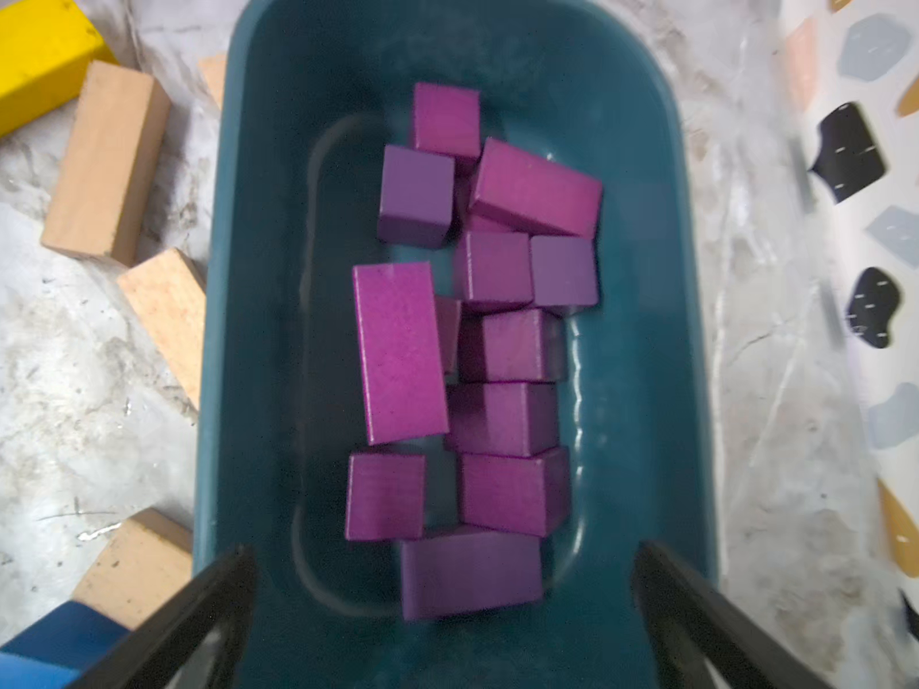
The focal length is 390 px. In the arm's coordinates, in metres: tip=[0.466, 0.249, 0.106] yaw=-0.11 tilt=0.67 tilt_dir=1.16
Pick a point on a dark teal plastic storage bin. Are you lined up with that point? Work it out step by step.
Dark teal plastic storage bin: pixel (261, 239)
Spot straight below the gripper: (414, 508)
Gap right in the picture ≈ -0.059 m
Gap up in the picture ≈ 0.089 m
Picture right, in the arm's axes = (cos(yaw), sin(yaw)) = (cos(-0.11), sin(-0.11)) = (0.994, -0.110)
Picture up, in the arm's axes = (-sin(yaw), cos(yaw)) = (0.110, 0.994)
Move = gap right · picture right + gap up · picture up = -0.059 · (0.994, -0.110) + 0.089 · (0.110, 0.994) = (-0.049, 0.095) m
Goal = tip + move = (0.466, 0.249) + (-0.049, 0.095) = (0.417, 0.344) m
Length of the move = √((-0.049)² + 0.095²) = 0.107 m
Lined up (within 0.02 m)? 0.107 ≥ 0.02, so no
